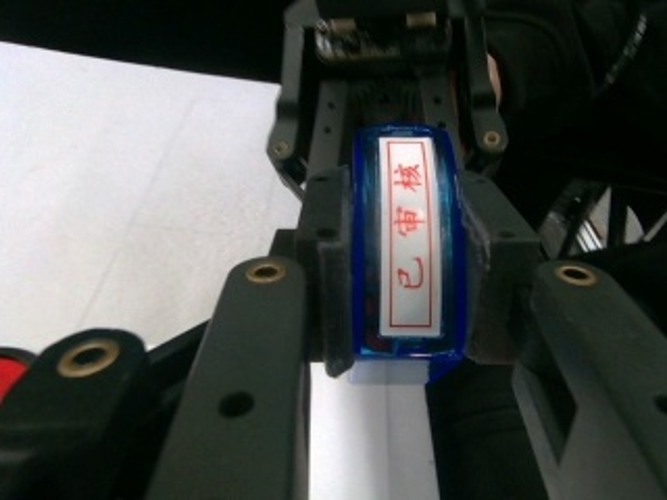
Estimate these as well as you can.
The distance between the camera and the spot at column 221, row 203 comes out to 0.36 metres.
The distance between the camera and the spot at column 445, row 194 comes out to 0.10 metres.
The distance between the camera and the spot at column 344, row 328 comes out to 0.09 metres.
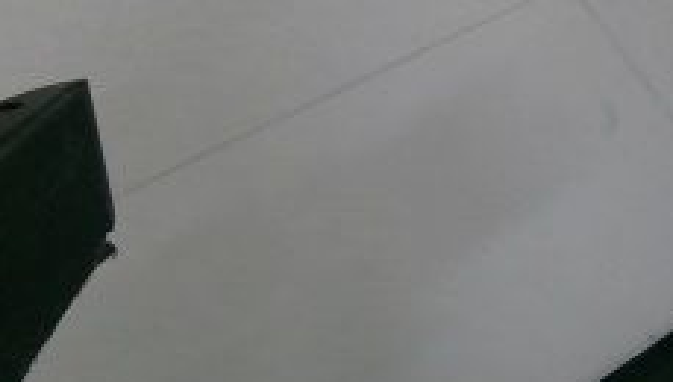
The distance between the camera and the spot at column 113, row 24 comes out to 0.19 metres.
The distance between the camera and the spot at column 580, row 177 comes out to 0.19 metres.
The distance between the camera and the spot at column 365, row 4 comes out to 0.20 metres.
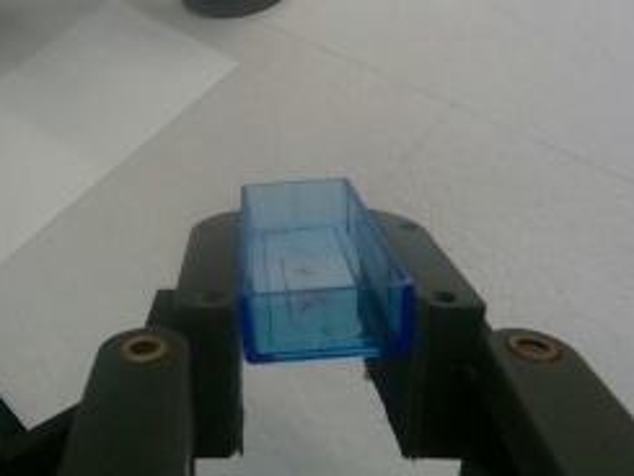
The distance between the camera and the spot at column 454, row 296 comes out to 0.08 metres.
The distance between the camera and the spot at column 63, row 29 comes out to 0.30 metres.
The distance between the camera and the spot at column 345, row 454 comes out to 0.17 metres.
